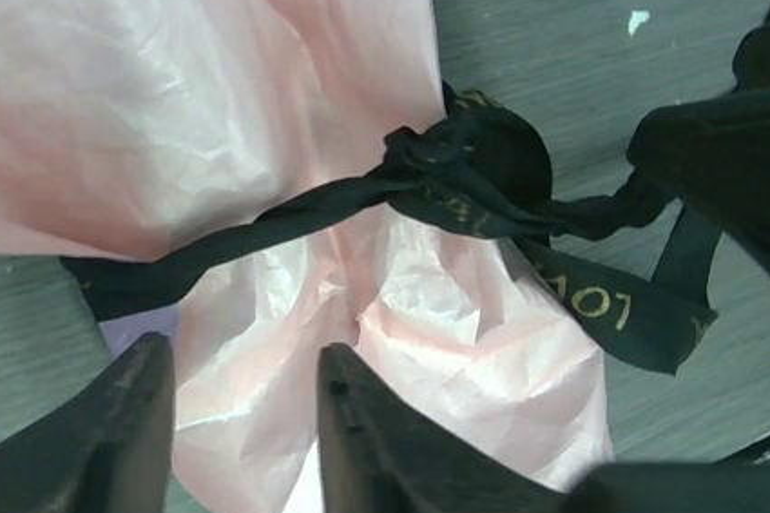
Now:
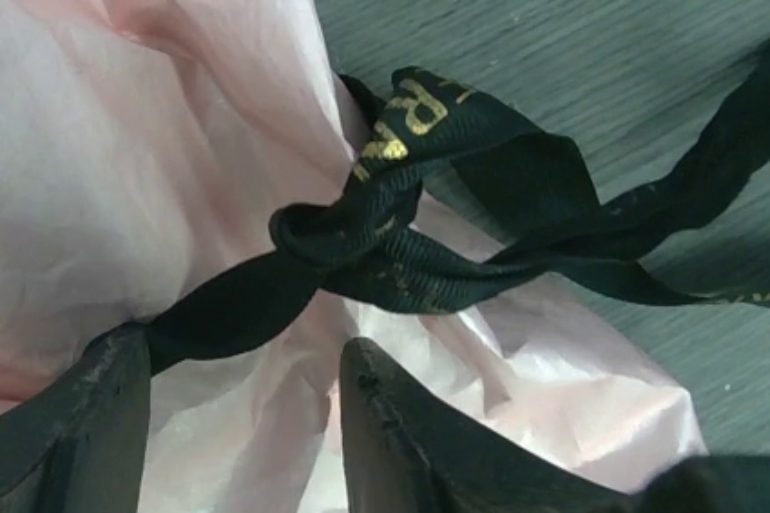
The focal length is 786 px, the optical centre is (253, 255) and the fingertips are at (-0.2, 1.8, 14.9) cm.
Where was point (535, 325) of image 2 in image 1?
[525, 268]
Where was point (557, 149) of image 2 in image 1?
[539, 158]
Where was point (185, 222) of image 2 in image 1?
[289, 146]
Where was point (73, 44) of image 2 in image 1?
out of view
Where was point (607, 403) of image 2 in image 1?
[554, 344]
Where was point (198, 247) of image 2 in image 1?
[295, 166]
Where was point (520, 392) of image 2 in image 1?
[511, 317]
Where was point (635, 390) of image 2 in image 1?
[573, 336]
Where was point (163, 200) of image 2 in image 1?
[278, 126]
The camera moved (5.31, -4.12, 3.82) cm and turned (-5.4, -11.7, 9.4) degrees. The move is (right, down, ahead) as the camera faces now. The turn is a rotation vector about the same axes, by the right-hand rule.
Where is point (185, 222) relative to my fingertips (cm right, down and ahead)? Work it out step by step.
Same point in image 1: (289, 146)
Lens distortion: small
Corrected for the turn = (289, 146) rotated by (5.4, 11.7, -9.4) degrees = (429, 47)
Disparity in x = 429 - 185 = 244 px
Pixels from centre = 429 - 253 = 176 px
Depth = (focal length × move right - pixels from centre × move ahead) / disparity = (786 × 5.31 - 176 × 3.82) / 244 = (4173.66 - 672.32) / 244 = 3501.34 / 244 = 14.3 cm
Right of the camera = (x - centre x) × depth / focal length = (185 - 253) × 14.3 / 786 = -1.2 cm
Down from the camera = (y - centre y) × depth / focal length = (222 - 255) × 14.3 / 786 = -0.6 cm
From the fingertips = (right, down, depth) - fingertips = (-1.2, -0.6, 14.3) - (-0.2, 1.8, 14.9) = (-1.0, -2.4, -0.6) cm
Would the fingertips close on that exact spot? no
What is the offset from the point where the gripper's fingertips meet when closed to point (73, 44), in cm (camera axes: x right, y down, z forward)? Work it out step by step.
Same point in image 1: out of view, so can't triangulate
Depth ≈ 13.0 cm
Right of the camera = (x - centre x) × depth / focal length = (73 - 253) × 13.0 / 786 = -3.0 cm
Down from the camera = (y - centre y) × depth / focal length = (44 - 255) × 13.0 / 786 = -3.5 cm
From the fingertips = (right, down, depth) - fingertips = (-3.0, -3.5, 13.0) - (-0.2, 1.8, 14.9) = (-2.8, -5.3, -1.9) cm
Would the fingertips close on that exact spot? no
